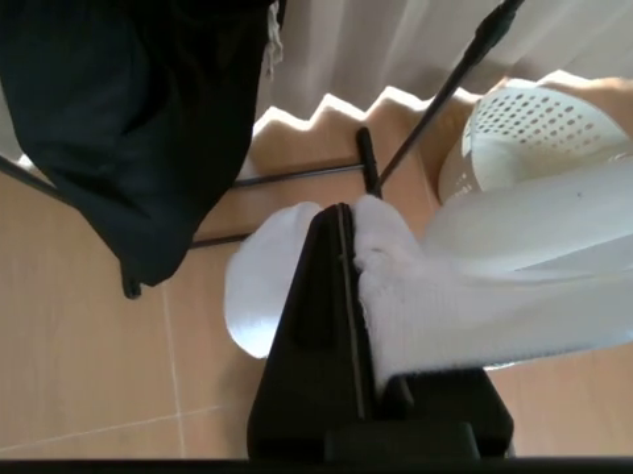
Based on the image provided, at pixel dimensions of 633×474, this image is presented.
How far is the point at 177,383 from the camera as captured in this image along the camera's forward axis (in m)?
1.208

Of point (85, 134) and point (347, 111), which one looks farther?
point (347, 111)

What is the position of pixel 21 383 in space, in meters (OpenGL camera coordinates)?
(-0.798, -0.399, -1.173)

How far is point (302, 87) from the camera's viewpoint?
3.706 feet

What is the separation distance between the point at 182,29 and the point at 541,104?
110.4 centimetres

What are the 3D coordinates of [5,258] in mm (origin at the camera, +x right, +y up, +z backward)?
(-887, -62, -1238)

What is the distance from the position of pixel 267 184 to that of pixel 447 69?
2.023ft

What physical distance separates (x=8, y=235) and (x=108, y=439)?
0.650m

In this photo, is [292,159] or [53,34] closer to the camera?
[53,34]

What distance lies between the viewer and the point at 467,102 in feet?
4.733

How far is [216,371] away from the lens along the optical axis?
1223 millimetres

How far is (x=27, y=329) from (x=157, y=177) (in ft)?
3.442

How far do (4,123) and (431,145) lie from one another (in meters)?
1.211

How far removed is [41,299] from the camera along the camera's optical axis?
122.2cm

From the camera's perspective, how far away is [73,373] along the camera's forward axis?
3.901 feet

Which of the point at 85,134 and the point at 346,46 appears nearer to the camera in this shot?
the point at 85,134

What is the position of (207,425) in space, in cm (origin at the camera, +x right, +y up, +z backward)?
(-30.0, -52.0, -119.4)

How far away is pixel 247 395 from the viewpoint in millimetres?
1215

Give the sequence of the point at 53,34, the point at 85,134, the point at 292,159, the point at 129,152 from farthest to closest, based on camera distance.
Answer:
the point at 292,159 > the point at 129,152 > the point at 85,134 > the point at 53,34

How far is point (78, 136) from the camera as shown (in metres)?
0.306

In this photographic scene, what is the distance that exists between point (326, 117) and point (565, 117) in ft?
2.255

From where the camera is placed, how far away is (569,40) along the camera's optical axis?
46.77 inches

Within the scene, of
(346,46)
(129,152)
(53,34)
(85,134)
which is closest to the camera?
(53,34)
